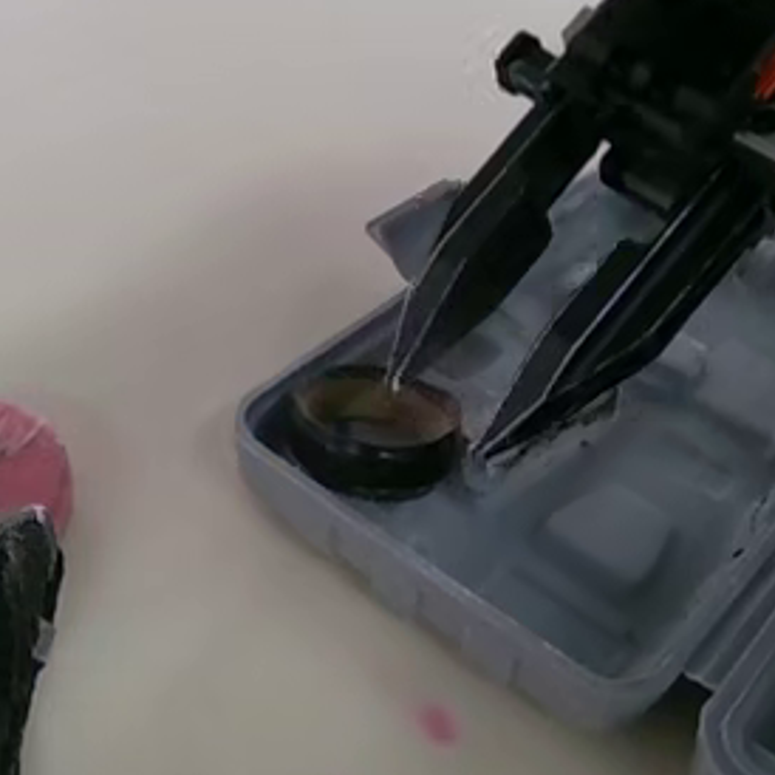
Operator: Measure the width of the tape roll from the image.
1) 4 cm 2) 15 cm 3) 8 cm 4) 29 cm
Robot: 1)
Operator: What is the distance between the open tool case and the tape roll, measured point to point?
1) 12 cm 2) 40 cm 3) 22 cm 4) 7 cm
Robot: 4)
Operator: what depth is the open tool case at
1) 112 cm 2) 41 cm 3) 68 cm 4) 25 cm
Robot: 4)
